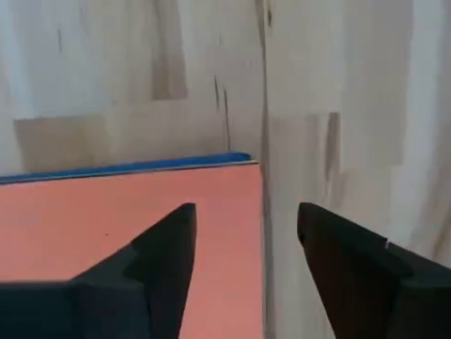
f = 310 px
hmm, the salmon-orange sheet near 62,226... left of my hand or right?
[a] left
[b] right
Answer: [a] left
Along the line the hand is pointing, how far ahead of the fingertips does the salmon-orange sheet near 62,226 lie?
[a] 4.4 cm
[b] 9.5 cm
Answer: [a] 4.4 cm
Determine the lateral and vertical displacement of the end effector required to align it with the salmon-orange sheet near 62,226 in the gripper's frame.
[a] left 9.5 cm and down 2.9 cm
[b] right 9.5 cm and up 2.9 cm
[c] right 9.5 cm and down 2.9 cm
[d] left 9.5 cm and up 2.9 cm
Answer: [a] left 9.5 cm and down 2.9 cm
